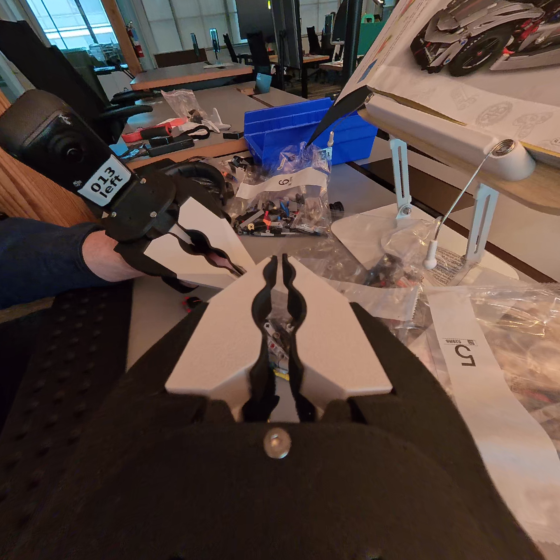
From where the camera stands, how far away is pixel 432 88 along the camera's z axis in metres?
0.219

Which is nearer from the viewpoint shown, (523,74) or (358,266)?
(523,74)

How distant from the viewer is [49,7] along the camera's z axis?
4.396 metres

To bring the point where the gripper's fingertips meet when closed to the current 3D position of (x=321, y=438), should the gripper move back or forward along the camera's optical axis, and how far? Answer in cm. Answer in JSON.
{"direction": "back", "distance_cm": 10.2}

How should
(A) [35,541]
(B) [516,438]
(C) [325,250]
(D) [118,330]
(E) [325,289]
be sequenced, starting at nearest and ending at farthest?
(A) [35,541] < (E) [325,289] < (B) [516,438] < (D) [118,330] < (C) [325,250]

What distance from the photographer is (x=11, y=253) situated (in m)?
0.295

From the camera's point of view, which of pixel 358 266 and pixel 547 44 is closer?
pixel 547 44

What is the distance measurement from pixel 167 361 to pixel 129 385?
0.011 metres

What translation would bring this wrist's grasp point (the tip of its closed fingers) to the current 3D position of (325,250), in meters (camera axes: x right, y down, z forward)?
(0.070, -0.030, 0.215)

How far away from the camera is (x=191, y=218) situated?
19.4cm

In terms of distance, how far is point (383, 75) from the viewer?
27.5cm

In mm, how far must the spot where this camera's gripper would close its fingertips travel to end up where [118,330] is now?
250

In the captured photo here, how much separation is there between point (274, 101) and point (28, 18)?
5812mm

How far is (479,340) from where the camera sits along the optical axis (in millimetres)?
217

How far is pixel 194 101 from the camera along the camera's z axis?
2.800ft

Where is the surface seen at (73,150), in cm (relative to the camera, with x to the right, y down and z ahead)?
(-13.8, -8.6, 15.7)

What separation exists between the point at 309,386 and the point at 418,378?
0.102 ft

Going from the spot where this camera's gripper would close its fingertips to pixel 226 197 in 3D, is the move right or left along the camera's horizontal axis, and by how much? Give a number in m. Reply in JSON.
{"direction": "left", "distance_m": 0.108}

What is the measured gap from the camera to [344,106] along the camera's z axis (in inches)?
14.41

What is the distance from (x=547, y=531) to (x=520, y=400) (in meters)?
0.079

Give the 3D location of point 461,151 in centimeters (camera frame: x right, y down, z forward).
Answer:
(14.5, -10.3, 18.8)

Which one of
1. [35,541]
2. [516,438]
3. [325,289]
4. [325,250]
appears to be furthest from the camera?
[325,250]

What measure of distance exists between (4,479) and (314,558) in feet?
0.962

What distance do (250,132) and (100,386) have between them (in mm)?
672

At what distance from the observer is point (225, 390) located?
64 mm

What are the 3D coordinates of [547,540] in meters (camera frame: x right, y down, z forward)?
(0.149, 0.145, 0.131)
